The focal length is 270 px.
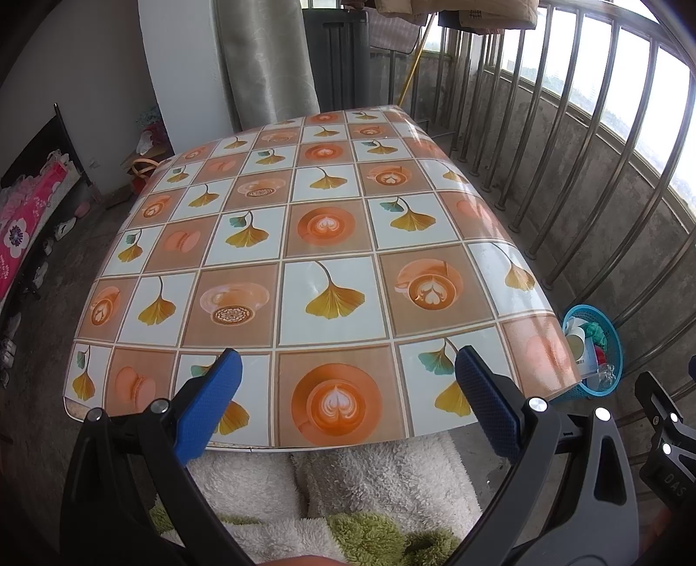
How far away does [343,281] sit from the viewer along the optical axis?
259 mm

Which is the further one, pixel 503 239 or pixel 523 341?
pixel 503 239

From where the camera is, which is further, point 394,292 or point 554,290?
point 554,290

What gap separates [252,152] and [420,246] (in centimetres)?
37.7

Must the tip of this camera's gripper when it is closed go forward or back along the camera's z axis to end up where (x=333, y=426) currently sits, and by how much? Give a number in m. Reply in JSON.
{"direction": "forward", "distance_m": 0.044}

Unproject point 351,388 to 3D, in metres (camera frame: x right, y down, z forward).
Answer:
(0.001, 0.085, 0.193)

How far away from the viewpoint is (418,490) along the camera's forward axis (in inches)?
6.56

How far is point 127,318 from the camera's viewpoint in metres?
0.228

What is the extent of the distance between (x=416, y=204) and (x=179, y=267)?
11.98 inches

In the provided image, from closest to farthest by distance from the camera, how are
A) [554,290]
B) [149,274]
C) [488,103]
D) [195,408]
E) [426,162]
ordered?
[195,408] → [149,274] → [426,162] → [554,290] → [488,103]

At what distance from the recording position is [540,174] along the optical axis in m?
0.773

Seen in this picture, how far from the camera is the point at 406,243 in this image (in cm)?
28.6

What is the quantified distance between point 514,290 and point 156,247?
0.442 meters

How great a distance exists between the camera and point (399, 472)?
7.03 inches

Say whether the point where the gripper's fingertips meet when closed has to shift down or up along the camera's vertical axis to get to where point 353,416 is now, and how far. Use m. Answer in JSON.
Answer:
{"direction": "down", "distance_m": 0.068}

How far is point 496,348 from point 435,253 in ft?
0.388

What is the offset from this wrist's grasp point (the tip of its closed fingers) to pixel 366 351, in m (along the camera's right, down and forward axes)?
(0.013, 0.025, 0.083)

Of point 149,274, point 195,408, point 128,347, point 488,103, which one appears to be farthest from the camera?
point 488,103

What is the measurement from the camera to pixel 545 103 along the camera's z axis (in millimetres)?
660

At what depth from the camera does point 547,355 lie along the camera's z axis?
0.620 ft

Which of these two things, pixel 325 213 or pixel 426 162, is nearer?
pixel 325 213

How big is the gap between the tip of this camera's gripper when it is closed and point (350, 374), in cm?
8.2

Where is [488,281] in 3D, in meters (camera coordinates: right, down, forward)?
(0.139, 0.003, 0.244)

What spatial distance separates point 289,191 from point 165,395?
0.300m

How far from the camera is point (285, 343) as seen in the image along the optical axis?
0.218 m

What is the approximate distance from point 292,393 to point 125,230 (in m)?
0.395

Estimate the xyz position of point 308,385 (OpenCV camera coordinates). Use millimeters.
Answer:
(-32, 84, 195)
